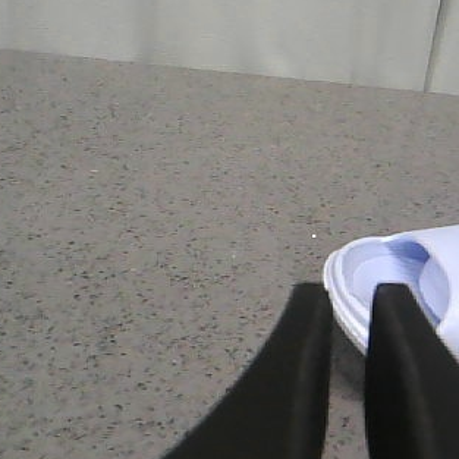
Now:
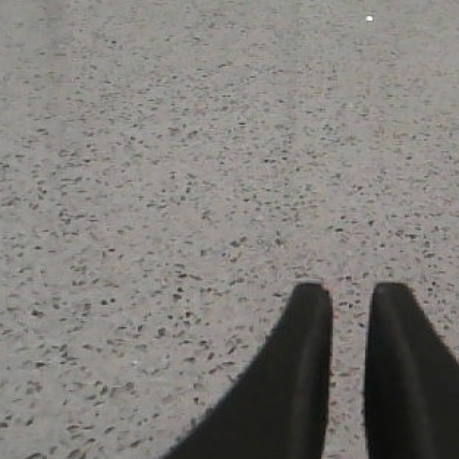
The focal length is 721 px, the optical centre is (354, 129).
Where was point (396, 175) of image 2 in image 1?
out of view
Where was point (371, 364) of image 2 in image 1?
on the gripper
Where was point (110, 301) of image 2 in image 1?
out of view
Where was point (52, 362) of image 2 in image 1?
out of view
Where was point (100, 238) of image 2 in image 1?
out of view
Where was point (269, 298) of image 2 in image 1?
out of view
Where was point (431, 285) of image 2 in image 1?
out of view
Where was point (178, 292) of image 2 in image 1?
out of view
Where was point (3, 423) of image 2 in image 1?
out of view
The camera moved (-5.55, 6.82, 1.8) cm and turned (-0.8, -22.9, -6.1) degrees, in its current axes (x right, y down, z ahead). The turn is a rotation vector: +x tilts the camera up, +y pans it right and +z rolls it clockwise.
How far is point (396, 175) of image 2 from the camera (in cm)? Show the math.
Match in image 1: out of view, so can't triangulate
Depth by eye ≈ 28.7 cm
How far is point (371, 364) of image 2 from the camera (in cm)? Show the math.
Match in image 1: it moves with the camera, so can't triangulate
Depth by eye ≈ 10.3 cm
